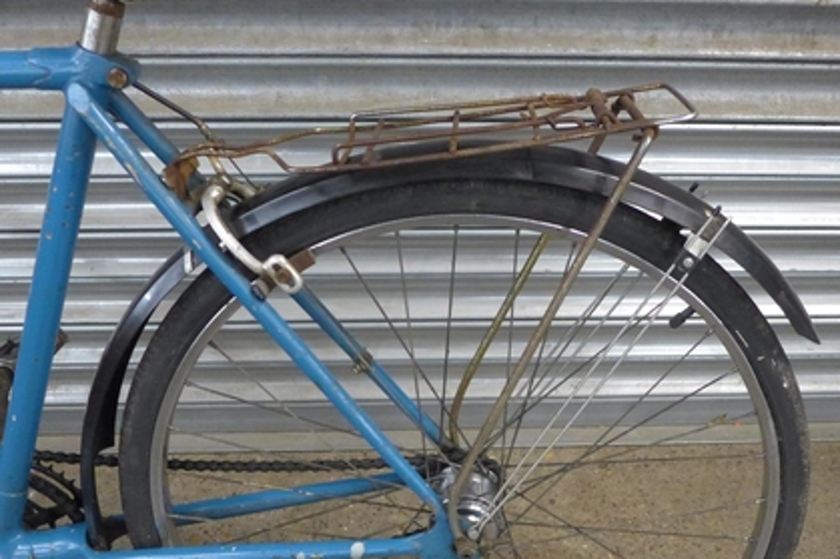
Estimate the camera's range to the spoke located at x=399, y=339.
Approx. 55.8 in

